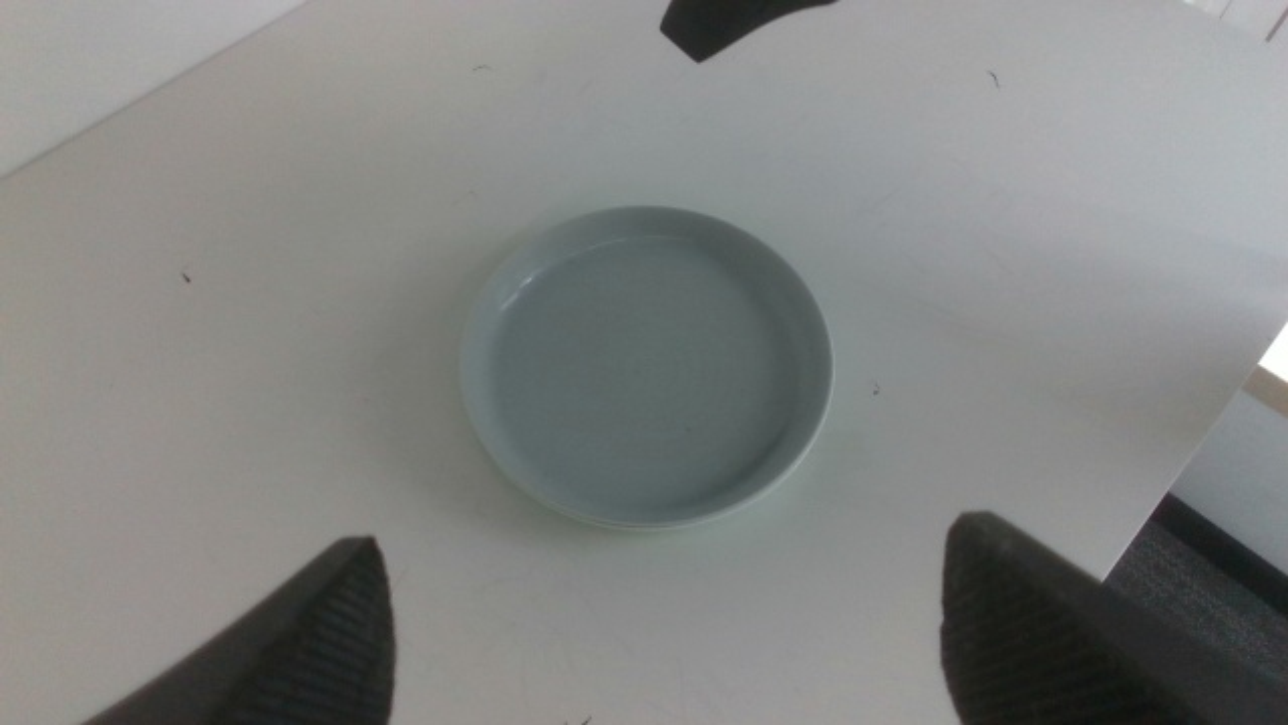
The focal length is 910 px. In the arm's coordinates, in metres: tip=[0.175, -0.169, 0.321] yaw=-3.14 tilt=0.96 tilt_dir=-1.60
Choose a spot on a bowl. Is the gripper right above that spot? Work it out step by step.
Bowl: at (649, 367)
Where the gripper would land: below the picture
Gap right in the picture ≈ 0.010 m
Gap up in the picture ≈ 0.229 m
Picture right, in the arm's axes = (cos(yaw), sin(yaw)) = (cos(-3.14), sin(-3.14)) = (-1.000, -0.002)
Picture up, in the arm's axes = (-sin(yaw), cos(yaw)) = (0.002, -1.000)
Move = gap right · picture right + gap up · picture up = 0.010 · (-1.000, -0.002) + 0.229 · (0.002, -1.000) = (-0.010, -0.229) m
Goal = tip + move = (0.175, -0.169) + (-0.010, -0.229) = (0.165, -0.398) m
Distance to move = √((-0.010)² + (-0.229)²) = 0.229 m
Lined up (within 0.02 m)? 0.229 ≥ 0.02, so no
